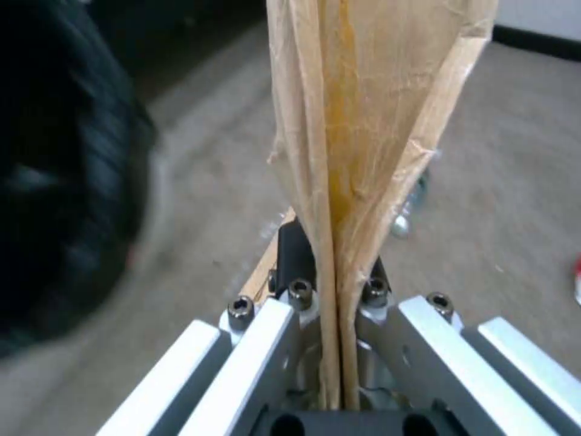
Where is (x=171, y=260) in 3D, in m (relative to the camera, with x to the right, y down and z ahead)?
(-0.288, 0.072, 0.700)

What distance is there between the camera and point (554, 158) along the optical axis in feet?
2.65

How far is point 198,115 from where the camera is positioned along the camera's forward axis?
1023mm

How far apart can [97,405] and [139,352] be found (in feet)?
0.30

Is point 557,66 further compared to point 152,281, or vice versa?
point 557,66

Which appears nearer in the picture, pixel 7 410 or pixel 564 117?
pixel 7 410

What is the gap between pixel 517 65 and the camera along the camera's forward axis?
1.07m

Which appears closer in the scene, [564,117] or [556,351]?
[556,351]

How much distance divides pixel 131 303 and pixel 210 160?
0.38 meters

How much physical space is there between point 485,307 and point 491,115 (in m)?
0.56

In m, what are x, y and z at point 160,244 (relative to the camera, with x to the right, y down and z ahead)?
(-0.328, 0.046, 0.728)

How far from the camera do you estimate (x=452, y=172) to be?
803mm

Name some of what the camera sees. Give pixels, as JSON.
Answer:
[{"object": "bag", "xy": [357, 121]}]

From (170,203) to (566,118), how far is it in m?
1.19

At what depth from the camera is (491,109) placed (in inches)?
37.17

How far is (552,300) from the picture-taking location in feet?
1.94

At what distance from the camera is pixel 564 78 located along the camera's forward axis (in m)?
1.01

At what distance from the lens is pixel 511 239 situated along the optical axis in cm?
67.5
